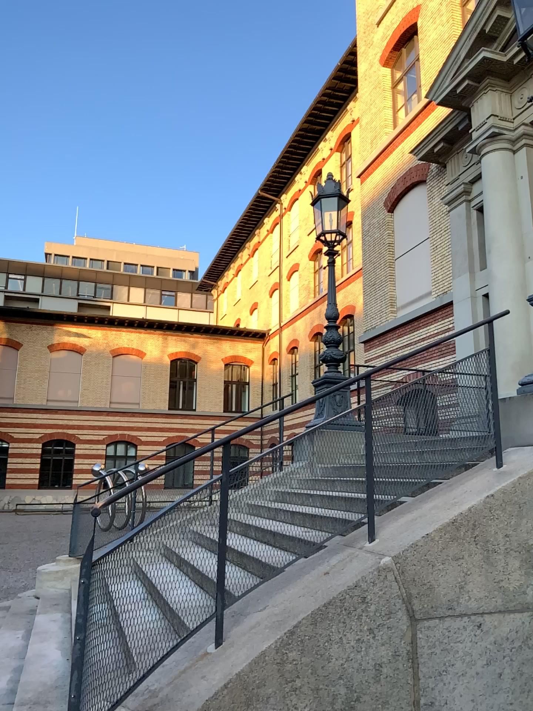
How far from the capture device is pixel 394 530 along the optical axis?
3.38 m

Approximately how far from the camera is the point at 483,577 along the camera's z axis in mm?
3322

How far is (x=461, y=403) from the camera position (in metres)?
3.93

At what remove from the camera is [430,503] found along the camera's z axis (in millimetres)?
3584

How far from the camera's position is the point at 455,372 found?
3.94 metres

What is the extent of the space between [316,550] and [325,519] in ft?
0.74

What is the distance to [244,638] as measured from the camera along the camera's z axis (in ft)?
9.25

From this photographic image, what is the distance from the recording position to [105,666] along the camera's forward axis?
2.35 m

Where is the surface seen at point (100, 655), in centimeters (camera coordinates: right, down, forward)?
(-65, 121, 233)

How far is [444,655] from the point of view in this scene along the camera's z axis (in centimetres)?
314

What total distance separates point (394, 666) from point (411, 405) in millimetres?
1481

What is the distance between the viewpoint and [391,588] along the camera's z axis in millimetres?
3105

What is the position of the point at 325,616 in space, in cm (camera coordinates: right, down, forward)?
(29, 132, 291)

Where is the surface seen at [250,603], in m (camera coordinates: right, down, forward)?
(-0.08, 1.36, 3.14)
